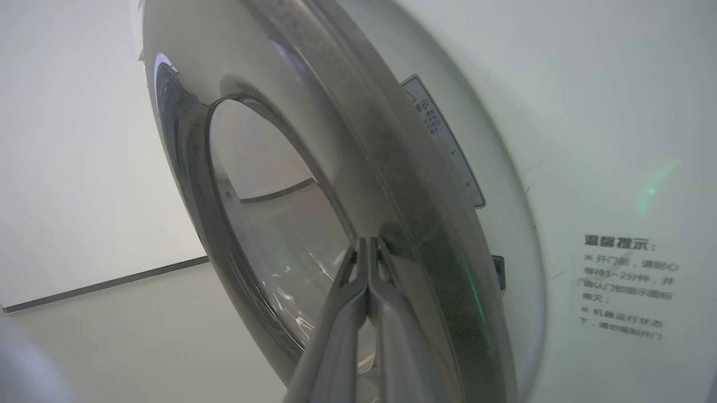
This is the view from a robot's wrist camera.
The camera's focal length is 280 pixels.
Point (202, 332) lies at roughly 37.2 inches from the camera.
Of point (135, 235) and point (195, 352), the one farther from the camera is point (135, 235).
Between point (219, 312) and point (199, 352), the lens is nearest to point (199, 352).
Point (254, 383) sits 27.2 inches from the camera.
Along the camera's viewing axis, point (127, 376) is 31.8 inches out.
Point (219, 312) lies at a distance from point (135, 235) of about 25.5 inches.
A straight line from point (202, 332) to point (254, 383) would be 14.9 inches long.
